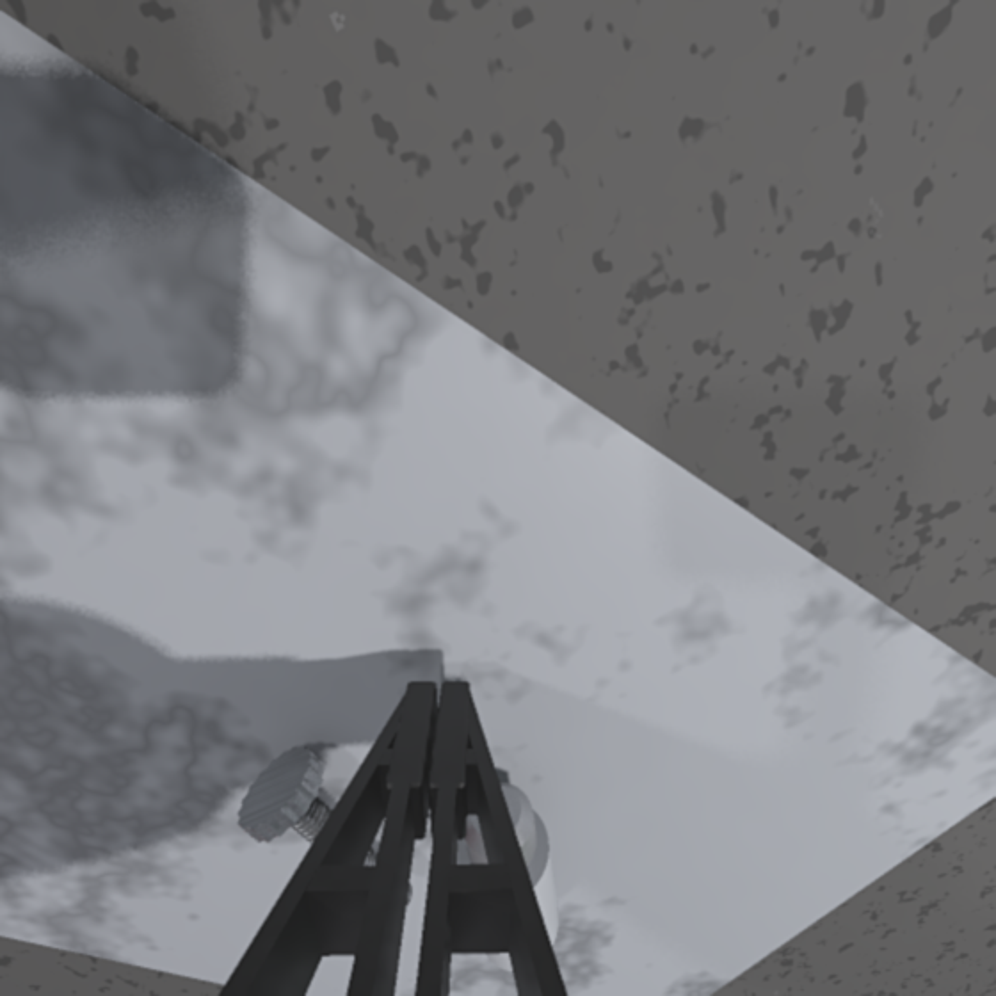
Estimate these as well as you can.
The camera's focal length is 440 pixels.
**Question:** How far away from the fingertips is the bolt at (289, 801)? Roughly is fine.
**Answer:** approximately 4 cm

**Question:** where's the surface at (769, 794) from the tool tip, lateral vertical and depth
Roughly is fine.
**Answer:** 9 cm to the right, 5 cm down, 1 cm forward

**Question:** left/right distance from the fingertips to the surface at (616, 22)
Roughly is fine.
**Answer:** 3 cm to the right

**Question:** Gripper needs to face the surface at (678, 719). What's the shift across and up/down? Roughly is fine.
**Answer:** 6 cm to the right, 2 cm down

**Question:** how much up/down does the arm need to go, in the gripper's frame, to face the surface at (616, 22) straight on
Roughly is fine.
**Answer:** 12 cm up

